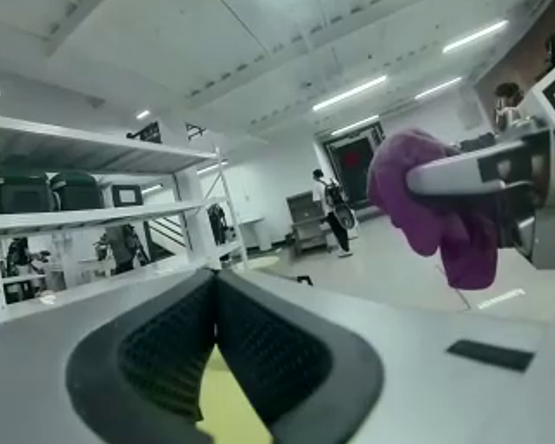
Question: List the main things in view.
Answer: Dark gripper fingers, another gripper, a purple item, white shelves with dark bins, a person with a backpack, and ceiling lights.

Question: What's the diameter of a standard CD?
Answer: A standard CD is 120 mm across.

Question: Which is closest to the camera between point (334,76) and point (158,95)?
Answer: Point (158,95) is closer to the camera.

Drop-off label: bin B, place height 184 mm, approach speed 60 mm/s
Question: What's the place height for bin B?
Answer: 184 mm

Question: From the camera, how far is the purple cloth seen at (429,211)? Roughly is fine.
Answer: Roughly 0.2 meters.

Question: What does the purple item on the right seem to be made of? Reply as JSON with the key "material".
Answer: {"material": "fabric"}

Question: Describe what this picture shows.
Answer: A wide-angle view from a gripper in a bright white workshop-like room, with shelving on the left, a person wearing a backpack in the background, and another gripper on the right.

